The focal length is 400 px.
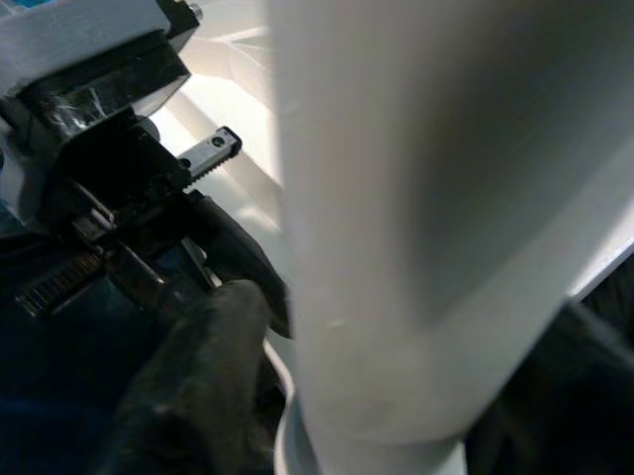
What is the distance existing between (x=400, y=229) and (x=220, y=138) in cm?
10.3

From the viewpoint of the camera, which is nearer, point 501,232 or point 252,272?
point 501,232

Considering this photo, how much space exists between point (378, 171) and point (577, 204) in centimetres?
4.6

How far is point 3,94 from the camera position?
0.082 metres

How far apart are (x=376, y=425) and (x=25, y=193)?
0.366 ft

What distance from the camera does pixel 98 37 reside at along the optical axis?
0.270 feet

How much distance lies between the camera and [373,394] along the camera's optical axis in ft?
0.207

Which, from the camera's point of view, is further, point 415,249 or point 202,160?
point 202,160

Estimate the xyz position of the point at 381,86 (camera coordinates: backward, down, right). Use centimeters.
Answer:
(-5.9, -2.1, 1.0)

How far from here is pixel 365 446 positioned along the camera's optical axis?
0.222ft

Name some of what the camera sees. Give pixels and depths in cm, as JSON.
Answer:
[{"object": "leg", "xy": [416, 218], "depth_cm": 6.4}]

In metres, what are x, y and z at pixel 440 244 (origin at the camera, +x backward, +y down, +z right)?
(-0.063, 0.002, 0.019)

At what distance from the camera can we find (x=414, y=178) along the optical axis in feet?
0.201

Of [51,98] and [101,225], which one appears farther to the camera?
[101,225]

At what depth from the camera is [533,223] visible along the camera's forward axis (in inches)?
2.47

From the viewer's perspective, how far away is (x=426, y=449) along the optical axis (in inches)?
2.58

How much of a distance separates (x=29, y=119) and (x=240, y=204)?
0.135 metres

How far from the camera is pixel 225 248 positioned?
5.70 inches
